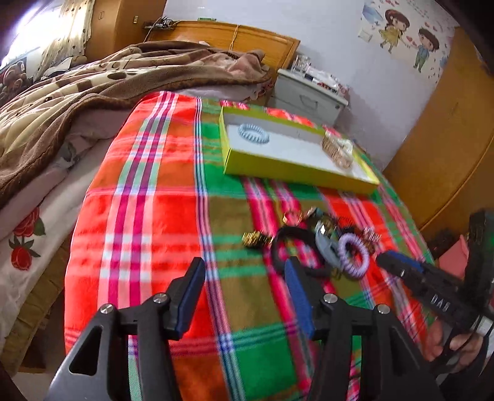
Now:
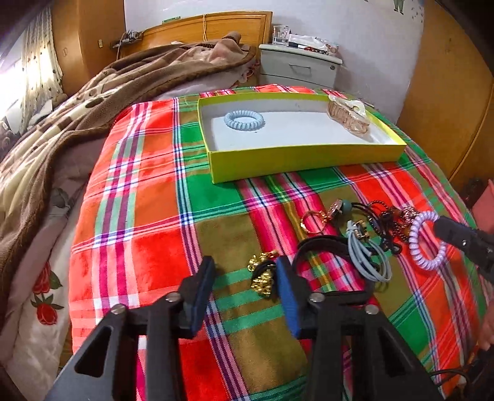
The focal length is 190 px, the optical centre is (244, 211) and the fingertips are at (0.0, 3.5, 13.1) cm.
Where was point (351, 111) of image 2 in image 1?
[340, 148]
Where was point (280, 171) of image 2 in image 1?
[274, 178]
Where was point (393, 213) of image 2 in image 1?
[354, 230]
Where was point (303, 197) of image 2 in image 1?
[288, 200]
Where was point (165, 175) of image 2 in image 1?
[185, 156]
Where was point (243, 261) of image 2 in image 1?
[238, 230]
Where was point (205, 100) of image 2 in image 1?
[226, 108]
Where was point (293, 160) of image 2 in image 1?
[285, 173]
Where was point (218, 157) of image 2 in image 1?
[233, 155]
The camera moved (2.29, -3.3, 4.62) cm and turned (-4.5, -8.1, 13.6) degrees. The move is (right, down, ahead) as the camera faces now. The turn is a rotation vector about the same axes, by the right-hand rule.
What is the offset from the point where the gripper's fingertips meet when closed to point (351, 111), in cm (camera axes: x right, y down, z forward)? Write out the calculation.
Same point in image 1: (340, 148)
Lens distortion: too large to triangulate
Depth by eye ≈ 22.1 cm
Right of the camera ≈ 16.0 cm
Down from the camera ≈ -15.0 cm
Offset = (right, down, depth) − fingertips = (16.0, -15.0, 22.1) − (0.0, 3.5, 13.1) = (16.0, -18.5, 9.0) cm
Between the fingers? no
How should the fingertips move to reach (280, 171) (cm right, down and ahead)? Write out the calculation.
Same point in image 1: (274, 178)
Lens distortion: small
Corrected for the turn = (274, 178) rotated by (4.5, 8.1, -13.6) degrees = (292, 151)
Shift in y = 151 − 171 = -20 px
Pixels from centre = 151 − 211 = -60 px
Depth = (focal length × move down − pixels from centre × move ahead) / shift = (190 × (-3.3) − (-60) × 4.62) / (-20) = (-627 − (-277.2)) / (-20) = -349.8 / (-20) = 17.5 cm
Right of the camera ≈ 3.4 cm
Down from the camera ≈ -3.9 cm
Offset = (right, down, depth) − fingertips = (3.4, -3.9, 17.5) − (0.0, 3.5, 13.1) = (3.4, -7.4, 4.4) cm
Between the fingers? no
